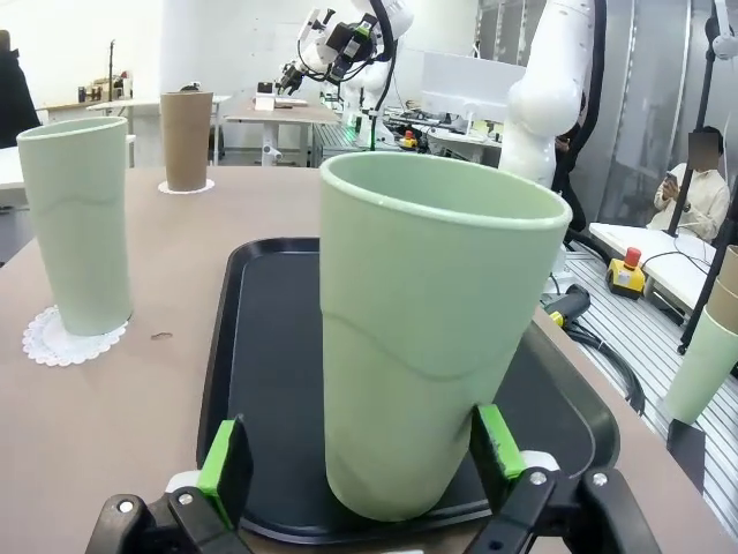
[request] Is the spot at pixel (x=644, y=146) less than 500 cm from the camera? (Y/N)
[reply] Y
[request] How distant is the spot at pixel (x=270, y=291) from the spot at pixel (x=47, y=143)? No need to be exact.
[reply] 24 cm
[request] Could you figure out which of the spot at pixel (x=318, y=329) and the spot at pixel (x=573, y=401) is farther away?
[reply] The spot at pixel (x=318, y=329)
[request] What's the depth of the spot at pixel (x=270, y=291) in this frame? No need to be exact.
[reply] 39 cm
